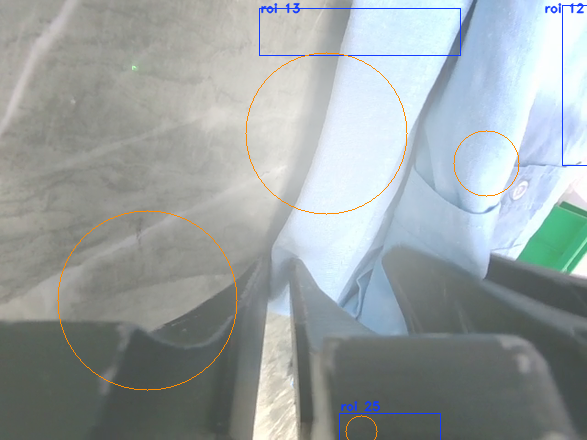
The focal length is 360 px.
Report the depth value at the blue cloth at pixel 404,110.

Around 0.127 m.

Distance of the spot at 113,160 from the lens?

Around 0.091 m.

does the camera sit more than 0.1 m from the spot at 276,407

Yes.

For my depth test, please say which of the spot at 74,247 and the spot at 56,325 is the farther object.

The spot at 74,247.

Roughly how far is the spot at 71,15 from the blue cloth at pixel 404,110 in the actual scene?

Around 0.101 m.

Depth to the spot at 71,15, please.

Around 0.071 m.

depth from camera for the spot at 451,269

Around 0.138 m.

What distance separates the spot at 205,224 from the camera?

Around 0.121 m.

